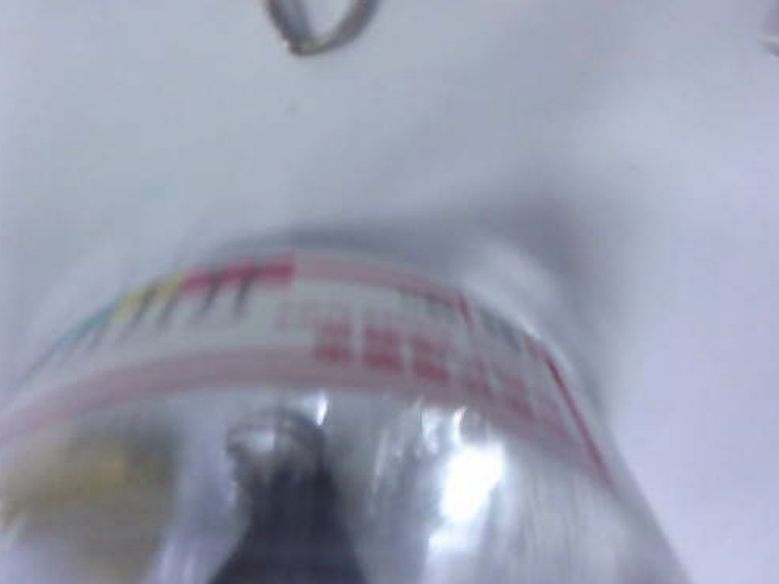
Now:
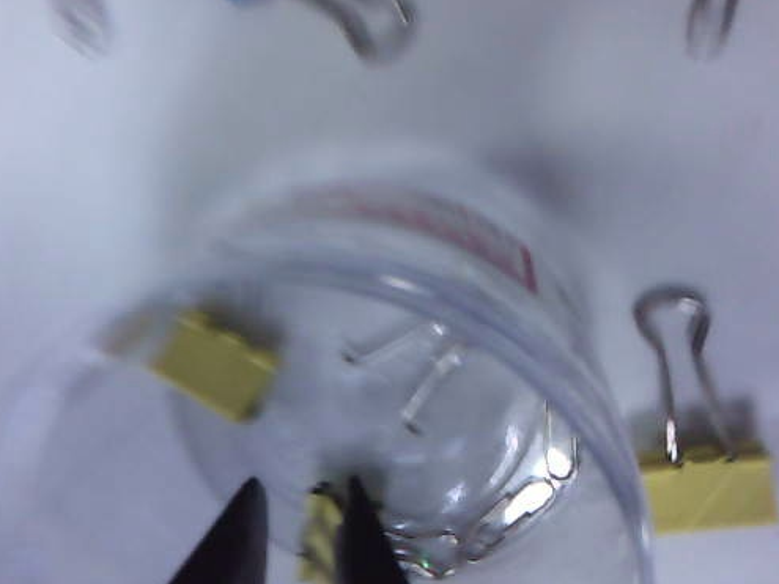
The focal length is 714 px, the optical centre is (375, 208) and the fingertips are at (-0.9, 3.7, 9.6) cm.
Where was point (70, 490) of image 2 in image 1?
out of view
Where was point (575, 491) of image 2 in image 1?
out of view
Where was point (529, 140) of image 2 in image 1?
[541, 182]
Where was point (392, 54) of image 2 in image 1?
[338, 47]
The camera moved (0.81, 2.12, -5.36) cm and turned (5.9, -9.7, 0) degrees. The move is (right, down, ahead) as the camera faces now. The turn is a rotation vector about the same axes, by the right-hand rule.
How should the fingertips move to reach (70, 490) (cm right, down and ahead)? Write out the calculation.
Match in image 1: out of view, so can't triangulate
Depth by eye ~ 18.4 cm
Right of the camera = (x - centre x) * depth / focal length = (70 - 375) * 18.4 / 714 = -7.9 cm
Down from the camera = (y - centre y) * depth / focal length = (490 - 208) * 18.4 / 714 = 7.3 cm
Offset = (right, down, depth) - fingertips = (-7.9, 7.3, 18.4) - (-0.9, 3.7, 9.6) = (-7.0, 3.6, 8.8) cm
Between the fingers? no
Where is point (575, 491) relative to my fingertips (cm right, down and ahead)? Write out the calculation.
Match in image 1: out of view, so can't triangulate
Depth by eye ~ 16.2 cm
Right of the camera = (x - centre x) * depth / focal length = (575 - 375) * 16.2 / 714 = 4.5 cm
Down from the camera = (y - centre y) * depth / focal length = (491 - 208) * 16.2 / 714 = 6.4 cm
Offset = (right, down, depth) - fingertips = (4.5, 6.4, 16.2) - (-0.9, 3.7, 9.6) = (5.4, 2.7, 6.6) cm
Between the fingers? no
